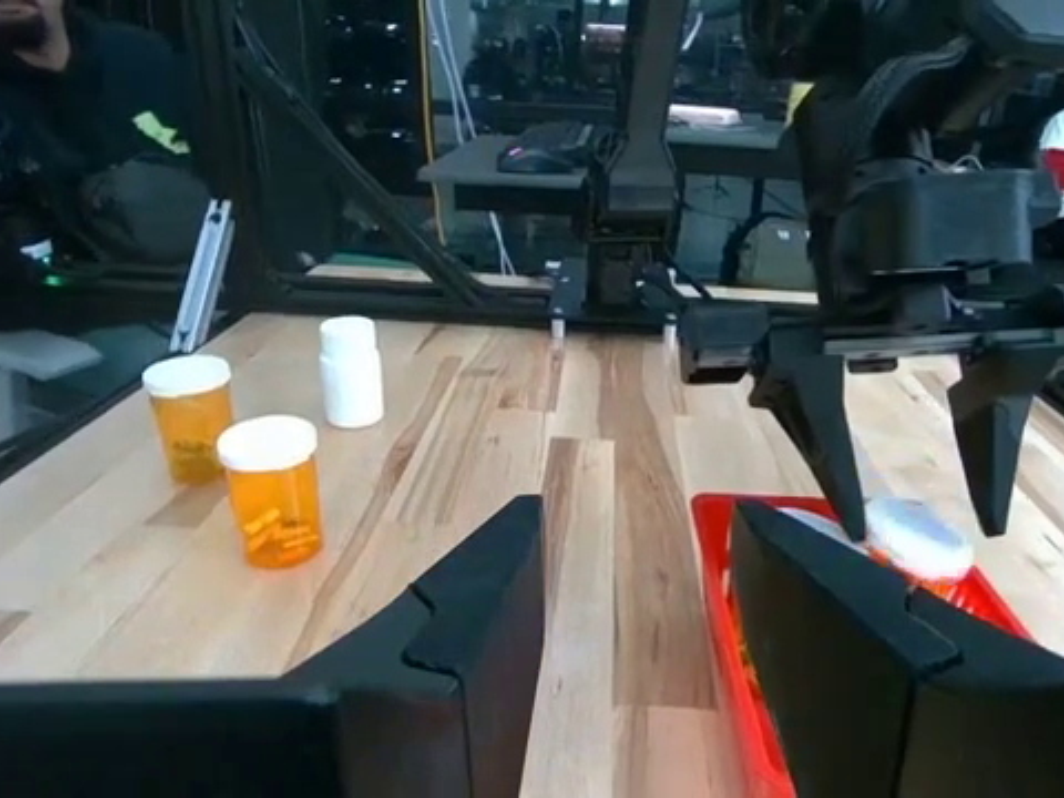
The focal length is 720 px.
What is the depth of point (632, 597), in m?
0.355
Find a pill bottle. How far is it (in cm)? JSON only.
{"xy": [264, 444], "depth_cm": 34.5}
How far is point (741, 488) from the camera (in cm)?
45.4
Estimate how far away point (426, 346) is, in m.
0.648
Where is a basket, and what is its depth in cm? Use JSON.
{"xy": [712, 506], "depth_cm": 33.2}
